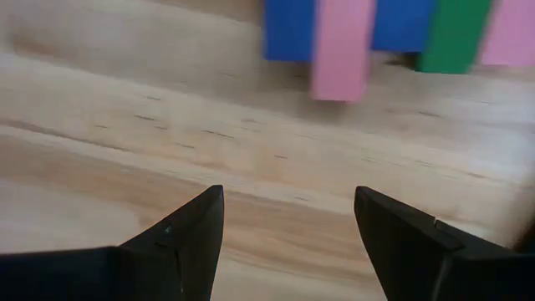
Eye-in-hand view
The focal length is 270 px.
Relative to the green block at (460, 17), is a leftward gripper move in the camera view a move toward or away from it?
away from
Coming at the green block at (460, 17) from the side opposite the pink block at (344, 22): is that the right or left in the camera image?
right
